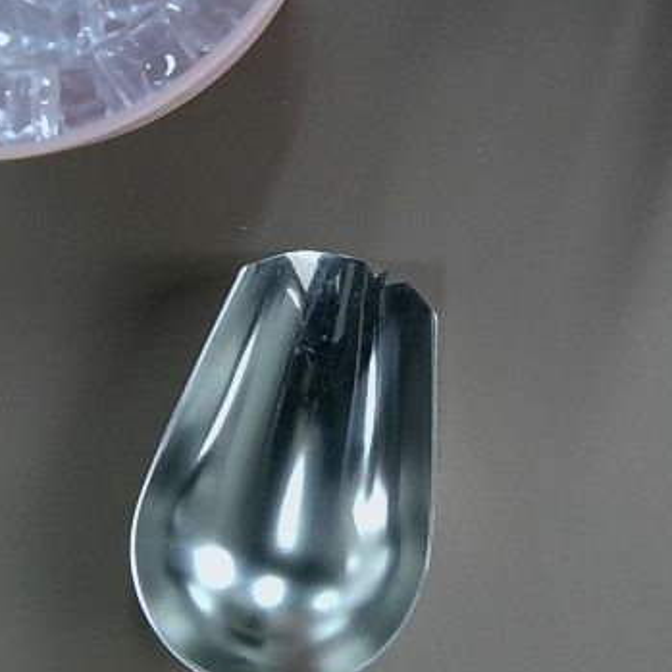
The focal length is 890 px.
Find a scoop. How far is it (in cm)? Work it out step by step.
Pixel: (284, 518)
Endpoints: (144, 482), (419, 589)
Span in pixels = √((419 − 144)² + (589 − 482)²) = 295 px
Real span ≈ 9.6 cm
Depth = focal length × real span ÷ span in pixels = 890 × 9.6 ÷ 295 = 29.0 cm
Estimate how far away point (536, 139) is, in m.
0.318
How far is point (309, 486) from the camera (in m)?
0.301
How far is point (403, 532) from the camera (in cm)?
29.7
